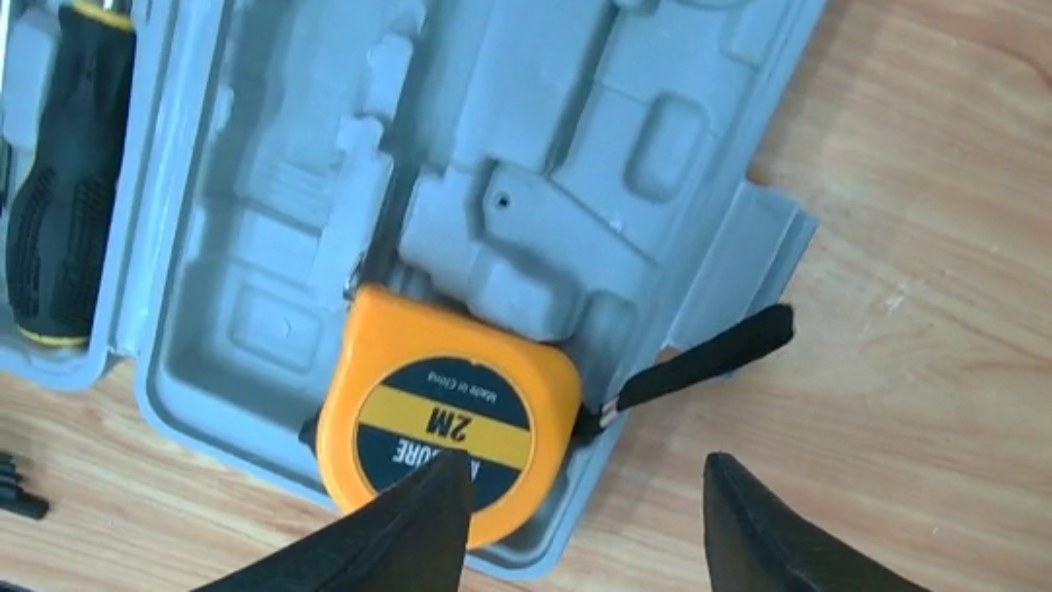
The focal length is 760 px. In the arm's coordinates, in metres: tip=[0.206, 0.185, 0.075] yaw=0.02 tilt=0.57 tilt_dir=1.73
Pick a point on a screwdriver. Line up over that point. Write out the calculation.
Screwdriver: at (63, 203)
Spot straight below the gripper: (603, 409)
Gap right in the picture ≈ -0.128 m
Gap up in the picture ≈ 0.048 m
Picture right, in the arm's axes = (cos(yaw), sin(yaw)) = (cos(0.02), sin(0.02)) = (1.000, 0.020)
Picture up, in the arm's axes = (-sin(yaw), cos(yaw)) = (-0.020, 1.000)
Move = gap right × picture right + gap up × picture up = -0.128 × (1.000, 0.020) + 0.048 × (-0.020, 1.000) = (-0.129, 0.045) m
Goal = tip + move = (0.206, 0.185) + (-0.129, 0.045) = (0.077, 0.230) m
Length of the move = √((-0.129)² + 0.045²) = 0.137 m
Lined up before the move (within 0.02 m)? 0.137 ≥ 0.02, so no
